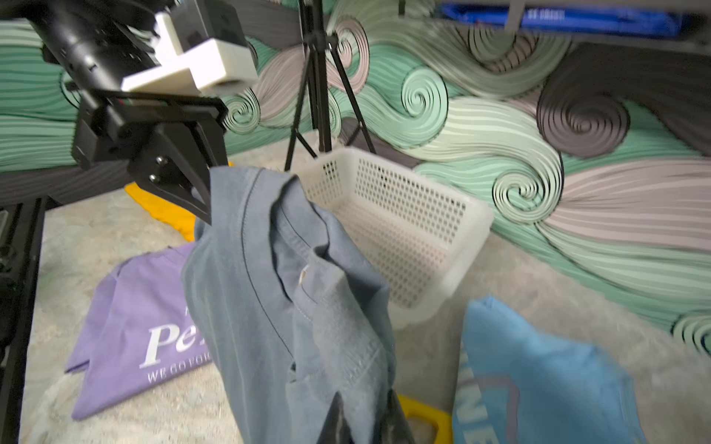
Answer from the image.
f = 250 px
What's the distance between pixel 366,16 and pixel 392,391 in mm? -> 735
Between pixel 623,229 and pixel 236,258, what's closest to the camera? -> pixel 236,258
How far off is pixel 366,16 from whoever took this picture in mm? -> 605
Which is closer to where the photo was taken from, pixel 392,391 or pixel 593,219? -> pixel 392,391
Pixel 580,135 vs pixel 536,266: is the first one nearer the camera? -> Yes
